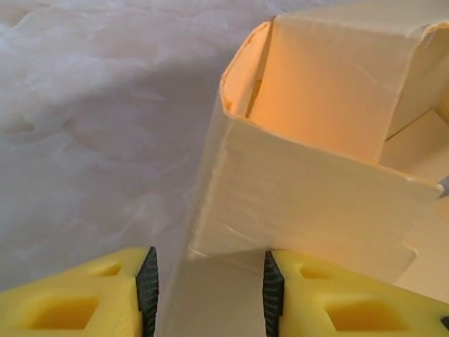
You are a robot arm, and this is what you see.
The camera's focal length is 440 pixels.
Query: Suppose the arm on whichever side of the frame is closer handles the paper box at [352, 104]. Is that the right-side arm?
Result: yes
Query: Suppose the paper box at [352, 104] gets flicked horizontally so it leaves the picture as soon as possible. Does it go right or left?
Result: right
